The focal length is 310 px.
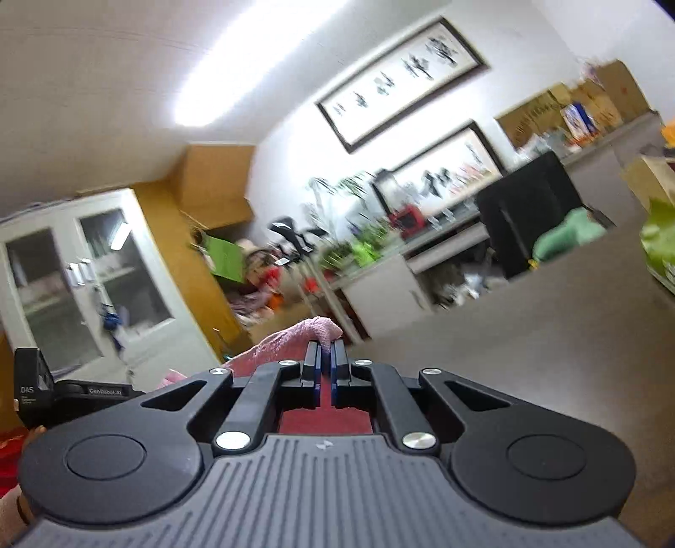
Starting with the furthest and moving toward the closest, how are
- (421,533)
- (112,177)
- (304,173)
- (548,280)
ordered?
(304,173)
(112,177)
(548,280)
(421,533)

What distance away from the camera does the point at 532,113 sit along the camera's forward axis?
4.742 feet

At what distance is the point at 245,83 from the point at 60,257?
1.411 metres

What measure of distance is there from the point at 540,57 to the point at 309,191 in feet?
6.634

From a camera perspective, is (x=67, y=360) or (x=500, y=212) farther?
(x=500, y=212)

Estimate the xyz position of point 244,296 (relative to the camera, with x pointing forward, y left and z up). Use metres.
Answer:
(2.363, 0.642, -0.147)

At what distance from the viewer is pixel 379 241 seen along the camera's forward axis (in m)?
1.784

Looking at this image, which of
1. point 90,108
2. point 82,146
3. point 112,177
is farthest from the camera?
point 112,177

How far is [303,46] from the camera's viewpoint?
1509 millimetres

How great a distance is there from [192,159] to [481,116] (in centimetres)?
196.5

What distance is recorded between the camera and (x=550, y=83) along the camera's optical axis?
1319 mm

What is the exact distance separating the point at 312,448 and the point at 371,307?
1.725m

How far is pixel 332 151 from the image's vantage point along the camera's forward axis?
86.43 inches

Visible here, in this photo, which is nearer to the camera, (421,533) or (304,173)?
(421,533)

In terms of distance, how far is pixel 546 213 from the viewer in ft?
3.356

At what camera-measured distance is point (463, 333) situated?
0.444m

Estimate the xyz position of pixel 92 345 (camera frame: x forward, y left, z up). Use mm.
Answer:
(965, 931, -268)

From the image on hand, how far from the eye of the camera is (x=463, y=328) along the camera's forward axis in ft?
1.519

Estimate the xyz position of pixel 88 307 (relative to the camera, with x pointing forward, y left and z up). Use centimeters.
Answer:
(99.6, 97.0, -12.3)

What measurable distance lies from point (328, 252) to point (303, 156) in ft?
2.643

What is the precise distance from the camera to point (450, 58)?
5.185 ft

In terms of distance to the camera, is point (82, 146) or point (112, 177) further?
point (112, 177)

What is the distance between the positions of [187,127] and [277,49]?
28.61 inches
